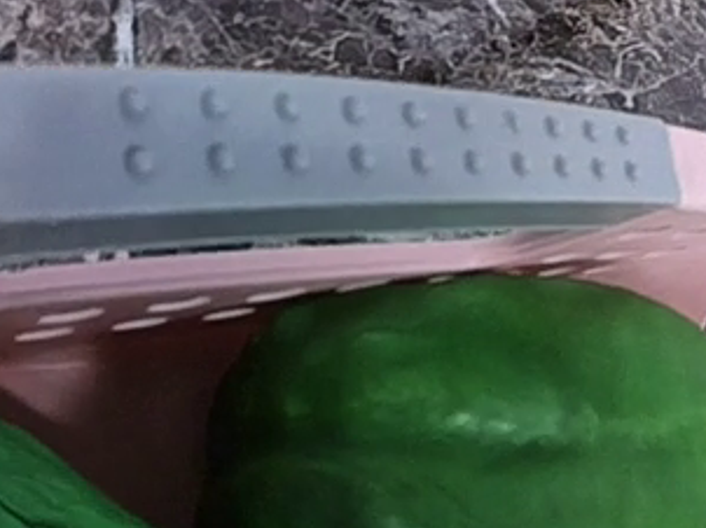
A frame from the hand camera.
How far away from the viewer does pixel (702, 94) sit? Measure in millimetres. 271 mm
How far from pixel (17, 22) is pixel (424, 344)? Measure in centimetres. 9.3 cm
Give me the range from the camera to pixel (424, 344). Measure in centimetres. 10.9 cm
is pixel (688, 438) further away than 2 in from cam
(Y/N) Y
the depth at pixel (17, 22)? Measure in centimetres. 13.3 cm
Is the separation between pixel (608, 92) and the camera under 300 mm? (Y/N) Y
